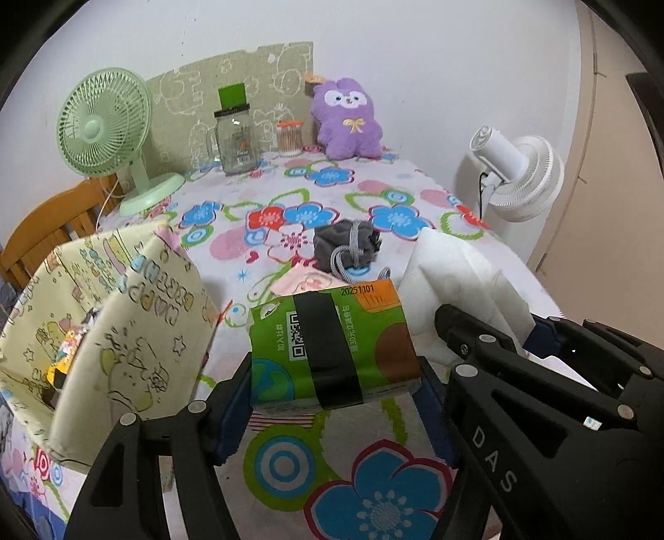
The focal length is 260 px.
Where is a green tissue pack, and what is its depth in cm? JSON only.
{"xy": [337, 347], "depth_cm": 10.4}
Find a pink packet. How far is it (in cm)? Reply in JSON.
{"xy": [301, 278], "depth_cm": 22.1}
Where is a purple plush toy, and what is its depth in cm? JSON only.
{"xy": [349, 132], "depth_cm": 43.6}
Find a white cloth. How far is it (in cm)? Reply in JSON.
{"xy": [446, 271], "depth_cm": 12.3}
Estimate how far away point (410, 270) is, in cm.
13.8
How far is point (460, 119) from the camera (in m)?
0.561
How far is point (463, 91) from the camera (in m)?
0.495
